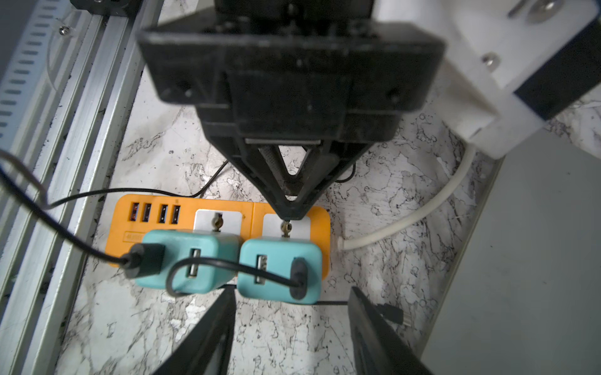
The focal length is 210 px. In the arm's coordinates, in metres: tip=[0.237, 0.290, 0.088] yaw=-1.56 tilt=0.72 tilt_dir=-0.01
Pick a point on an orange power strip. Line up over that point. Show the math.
Orange power strip: pixel (142, 214)
Where the gripper would land: (294, 302)
Gap right in the image ≈ -0.109 m
Gap up in the image ≈ 0.042 m
Image right, in the arm's axes = (cos(yaw), sin(yaw)) = (cos(-1.56), sin(-1.56)) = (0.011, -1.000)
Image up, in the arm's axes = (-sin(yaw), cos(yaw)) = (1.000, 0.011)
Move = gap right × image right + gap up × image up = -0.109 × (0.011, -1.000) + 0.042 × (1.000, 0.011) = (0.041, 0.109) m
Goal = tip + move = (0.237, 0.290) + (0.041, 0.109) = (0.278, 0.399) m
Length of the move = √(0.041² + 0.109²) = 0.116 m
Already lined up (within 0.02 m)? 0.116 ≥ 0.02, so no
